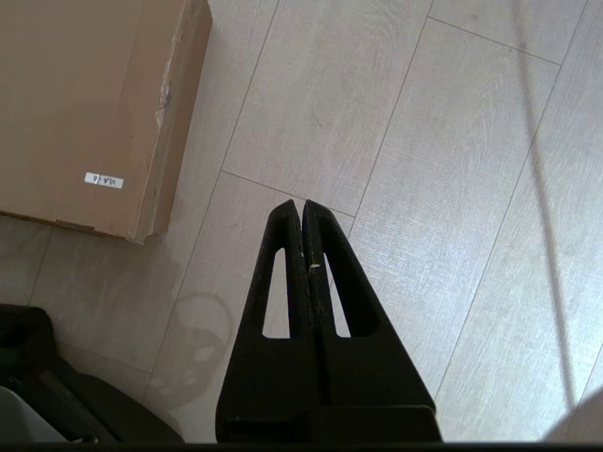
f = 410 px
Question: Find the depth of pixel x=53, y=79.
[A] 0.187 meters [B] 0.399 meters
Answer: B

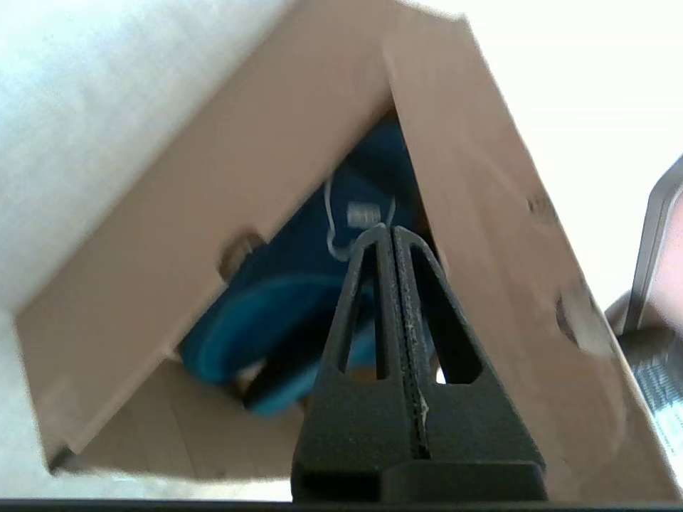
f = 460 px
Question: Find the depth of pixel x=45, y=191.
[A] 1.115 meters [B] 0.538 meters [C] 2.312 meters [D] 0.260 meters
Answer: D

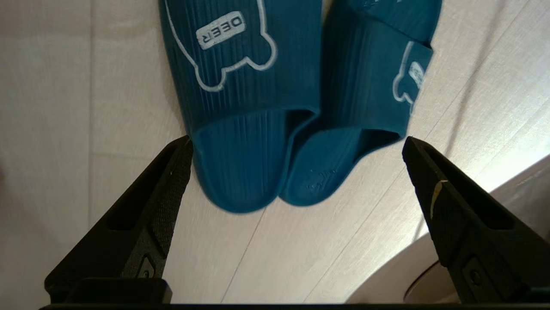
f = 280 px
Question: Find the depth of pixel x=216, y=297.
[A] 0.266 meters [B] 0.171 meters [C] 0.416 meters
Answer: C

